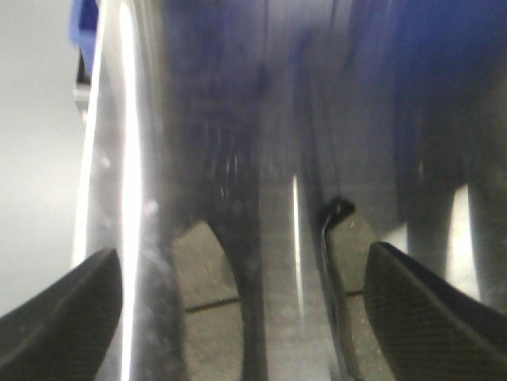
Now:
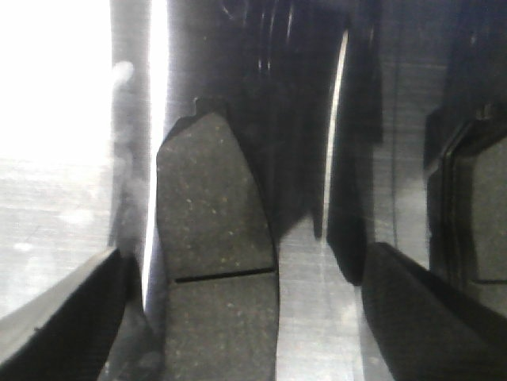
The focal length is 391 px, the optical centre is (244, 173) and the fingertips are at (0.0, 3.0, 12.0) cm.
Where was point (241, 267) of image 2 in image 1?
[222, 300]
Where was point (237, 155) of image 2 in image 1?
[215, 242]
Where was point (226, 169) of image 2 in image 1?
[210, 249]
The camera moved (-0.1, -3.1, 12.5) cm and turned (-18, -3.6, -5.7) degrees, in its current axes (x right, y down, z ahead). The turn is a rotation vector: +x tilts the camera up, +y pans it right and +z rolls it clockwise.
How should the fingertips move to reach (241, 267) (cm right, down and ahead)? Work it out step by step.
Same point in image 1: (222, 300)
Lens distortion: small
With the camera's turn undone = (222, 300) rotated by (18, 3.6, 5.7) degrees = (241, 172)
Parallax in y = 172 - 267 = -95 px
Pixels from centre = 172 - 173 = -1 px
Depth = (focal length · move down - pixels from centre · move ahead) / parallax = (391 · (-3.1) - (-1) · 12.5) / (-95) = (-1212.1 - (-12.5)) / (-95) = -1199.6 / (-95) = 12.6 cm
Right of the camera = (x - centre x) · depth / focal length = (241 - 244) · 12.6 / 391 = -0.1 cm
Down from the camera = (y - centre y) · depth / focal length = (267 - 173) · 12.6 / 391 = 3.0 cm
Offset = (right, down, depth) - fingertips = (-0.1, 3.0, 12.6) - (0.0, 3.0, 12.0) = (-0.1, 0.0, 0.6) cm
Would the fingertips close on that exact spot? maybe
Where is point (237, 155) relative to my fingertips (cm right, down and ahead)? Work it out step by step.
Same point in image 1: (215, 242)
Lens distortion: small
With the camera's turn undone = (215, 242) rotated by (18, 3.6, 5.7) degrees = (239, 116)
Parallax in y = 116 - 155 = -39 px
Pixels from centre = 116 - 173 = -57 px
Depth = (focal length · move down - pixels from centre · move ahead) / parallax = (391 · (-3.1) - (-57) · 12.5) / (-39) = (-1212.1 - (-712.5)) / (-39) = -499.6 / (-39) = 12.8 cm
Right of the camera = (x - centre x) · depth / focal length = (237 - 244) · 12.8 / 391 = -0.2 cm
Down from the camera = (y - centre y) · depth / focal length = (155 - 173) · 12.8 / 391 = -0.6 cm
Offset = (right, down, depth) - fingertips = (-0.2, -0.6, 12.8) - (0.0, 3.0, 12.0) = (-0.2, -3.6, 0.8) cm
Would the fingertips close on that exact spot? no
